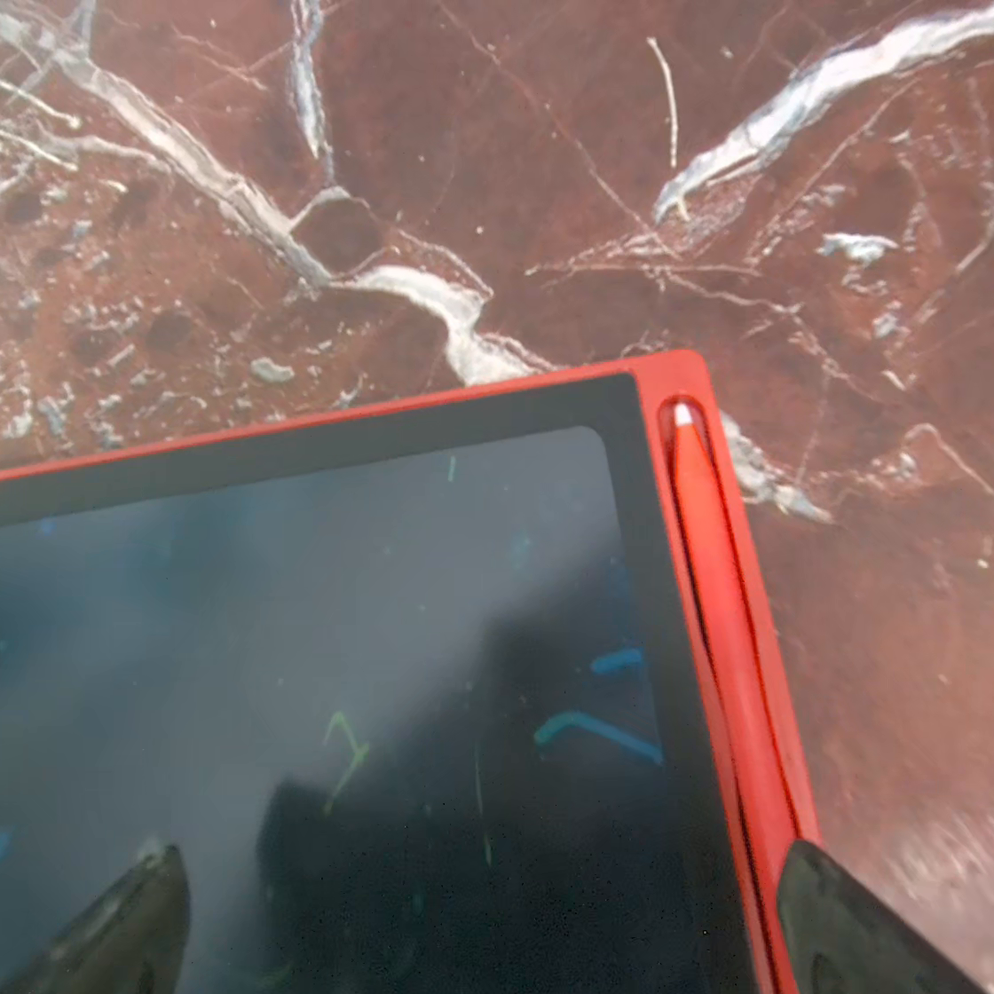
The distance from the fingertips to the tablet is 5.3 cm.
